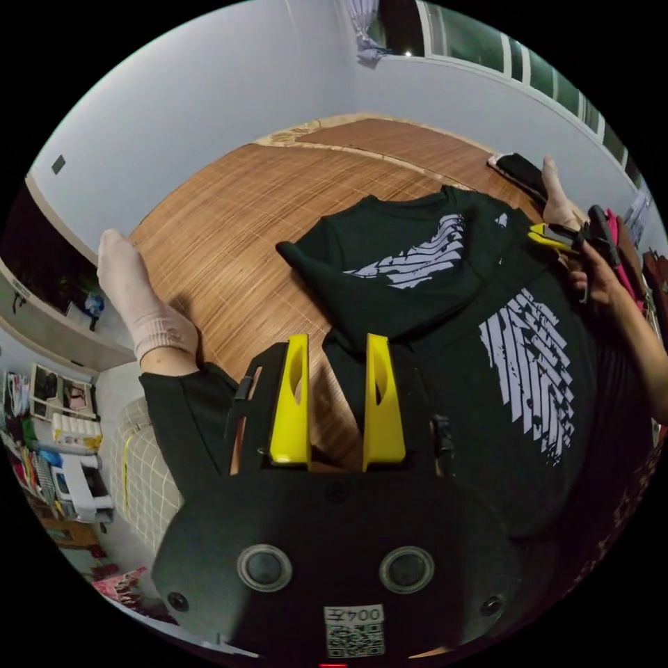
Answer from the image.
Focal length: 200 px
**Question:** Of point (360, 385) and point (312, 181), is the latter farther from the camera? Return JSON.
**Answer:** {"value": true}

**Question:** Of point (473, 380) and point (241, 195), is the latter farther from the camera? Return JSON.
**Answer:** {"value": true}

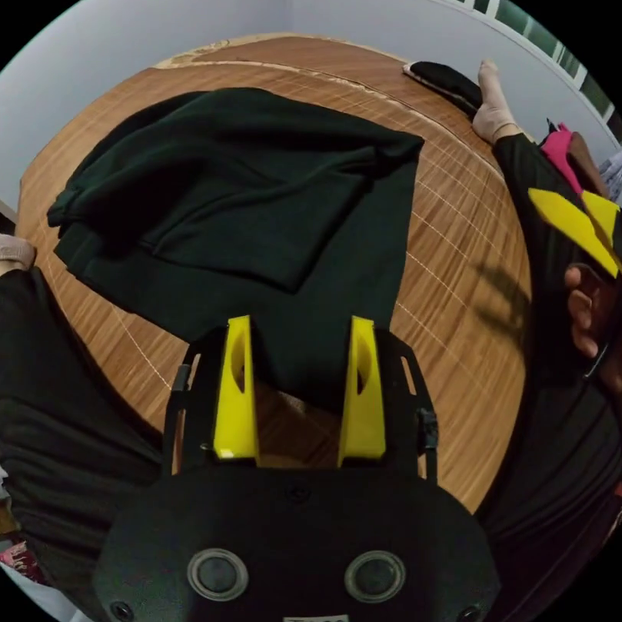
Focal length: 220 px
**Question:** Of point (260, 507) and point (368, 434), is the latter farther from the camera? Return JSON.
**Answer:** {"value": true}

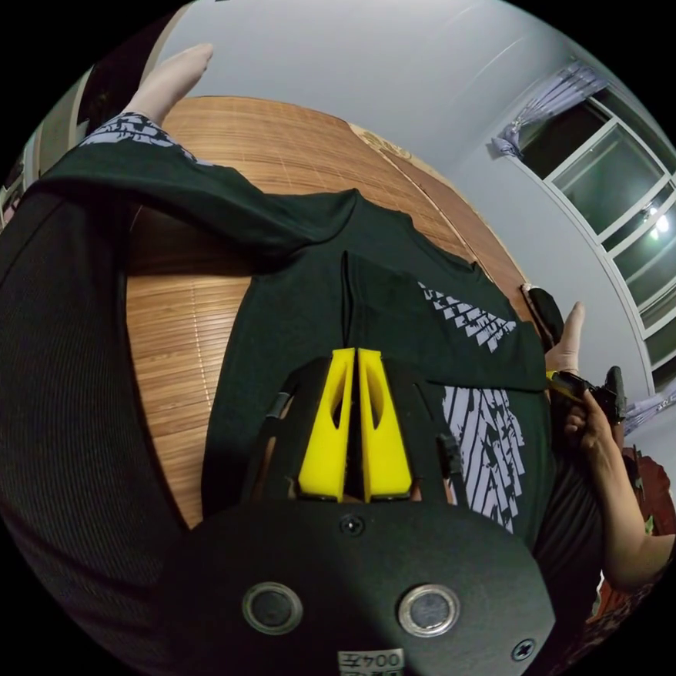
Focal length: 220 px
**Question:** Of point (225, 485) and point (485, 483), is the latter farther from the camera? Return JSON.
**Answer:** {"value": true}

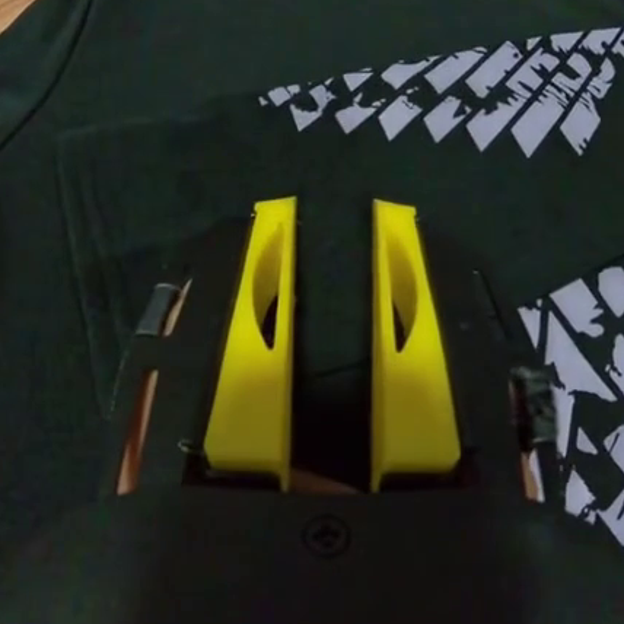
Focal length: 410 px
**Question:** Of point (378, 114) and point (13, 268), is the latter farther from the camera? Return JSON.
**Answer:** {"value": false}

